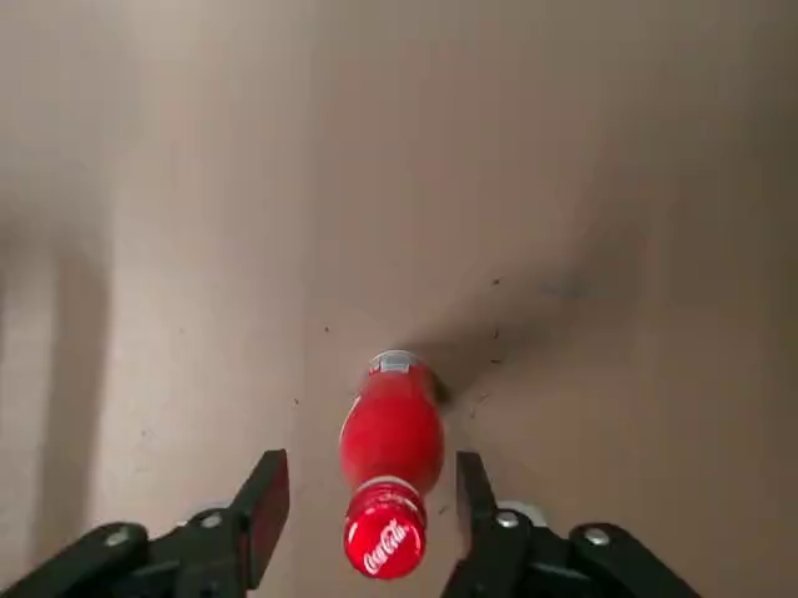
fingertips → the upright cola at (389, 430): 2 in
